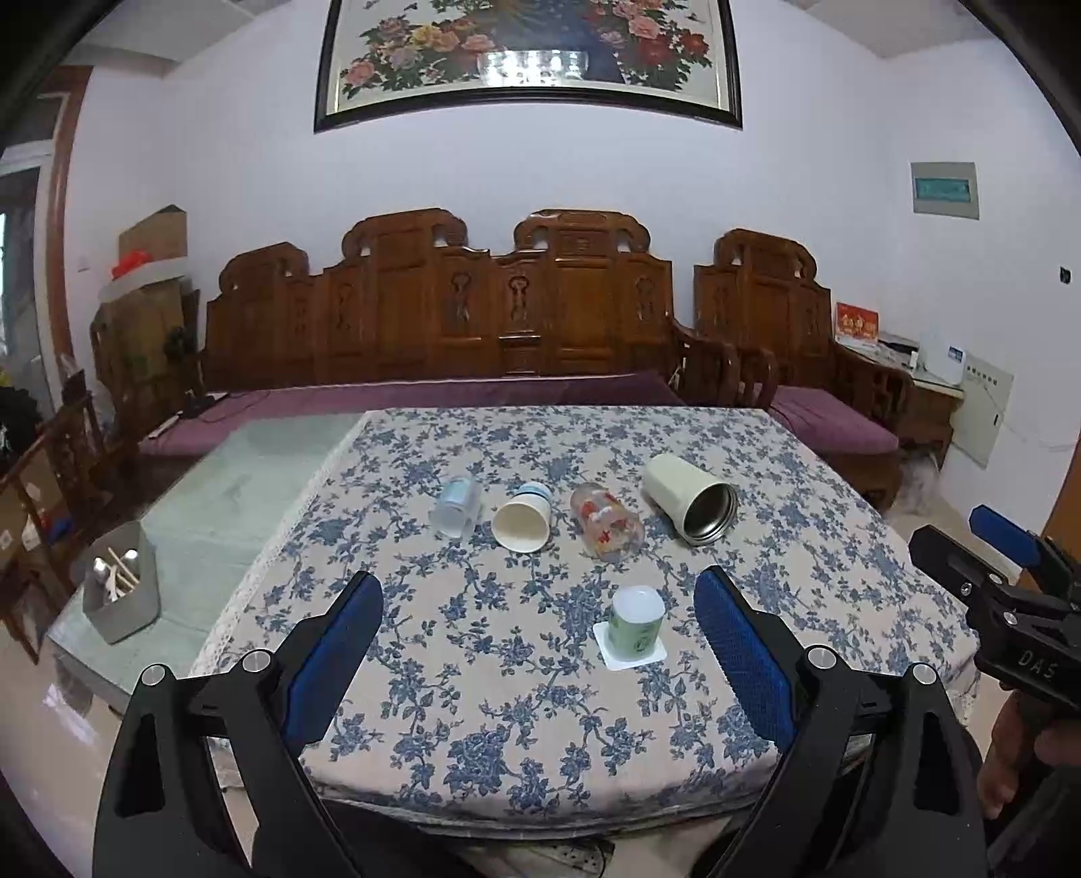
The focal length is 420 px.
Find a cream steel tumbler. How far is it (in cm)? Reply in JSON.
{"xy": [690, 497], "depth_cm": 48.6}
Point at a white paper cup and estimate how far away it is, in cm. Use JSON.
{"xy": [521, 524], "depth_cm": 50.2}
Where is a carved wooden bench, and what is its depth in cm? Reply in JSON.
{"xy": [500, 318], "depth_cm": 151.5}
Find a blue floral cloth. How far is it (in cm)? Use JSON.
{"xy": [541, 716], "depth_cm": 31.3}
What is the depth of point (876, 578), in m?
0.421
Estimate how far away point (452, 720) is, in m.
0.306
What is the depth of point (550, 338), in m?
1.534
